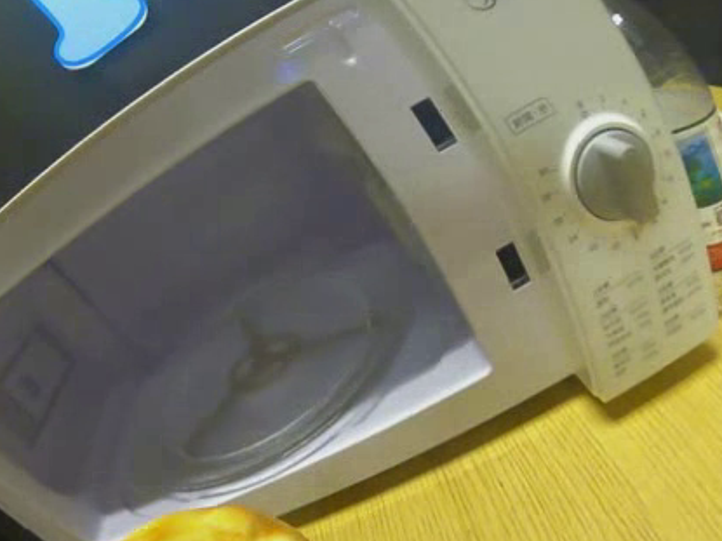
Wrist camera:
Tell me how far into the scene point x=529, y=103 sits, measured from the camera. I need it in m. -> approx. 0.184 m
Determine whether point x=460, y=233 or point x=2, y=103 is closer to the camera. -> point x=460, y=233
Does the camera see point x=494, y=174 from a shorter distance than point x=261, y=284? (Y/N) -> Y
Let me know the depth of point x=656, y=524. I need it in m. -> approx. 0.194 m
